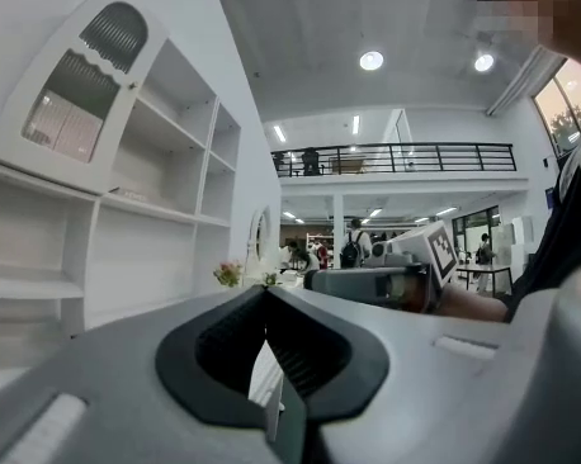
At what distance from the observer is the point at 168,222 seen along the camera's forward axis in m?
0.846

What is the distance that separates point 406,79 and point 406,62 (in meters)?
0.479

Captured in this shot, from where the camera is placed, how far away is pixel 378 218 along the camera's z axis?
5860 mm

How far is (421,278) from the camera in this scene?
0.612 feet

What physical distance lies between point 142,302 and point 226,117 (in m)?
1.068

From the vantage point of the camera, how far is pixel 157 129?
55.7cm

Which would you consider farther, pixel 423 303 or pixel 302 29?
pixel 302 29

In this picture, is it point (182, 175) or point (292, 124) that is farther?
point (292, 124)

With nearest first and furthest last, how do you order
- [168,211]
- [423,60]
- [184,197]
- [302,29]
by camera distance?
[168,211], [184,197], [302,29], [423,60]

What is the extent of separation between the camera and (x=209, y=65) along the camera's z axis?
983mm

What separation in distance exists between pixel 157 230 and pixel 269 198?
1.749 meters

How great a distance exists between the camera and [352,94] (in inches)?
176.21

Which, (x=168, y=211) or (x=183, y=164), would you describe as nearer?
(x=168, y=211)

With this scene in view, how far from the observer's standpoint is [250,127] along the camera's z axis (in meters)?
1.780

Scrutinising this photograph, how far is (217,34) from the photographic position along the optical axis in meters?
0.978

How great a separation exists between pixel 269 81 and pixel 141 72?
581.4 cm

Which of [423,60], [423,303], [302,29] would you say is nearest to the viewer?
[423,303]

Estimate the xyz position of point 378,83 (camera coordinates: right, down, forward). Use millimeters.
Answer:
(2637, -4016, 4192)

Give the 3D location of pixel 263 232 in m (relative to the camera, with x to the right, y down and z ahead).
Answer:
(-0.306, 0.011, 2.160)

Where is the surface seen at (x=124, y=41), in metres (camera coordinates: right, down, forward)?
(-0.472, -0.535, 0.253)

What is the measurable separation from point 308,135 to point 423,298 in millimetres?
6382

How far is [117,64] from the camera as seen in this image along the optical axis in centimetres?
26.7

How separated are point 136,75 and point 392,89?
6208mm
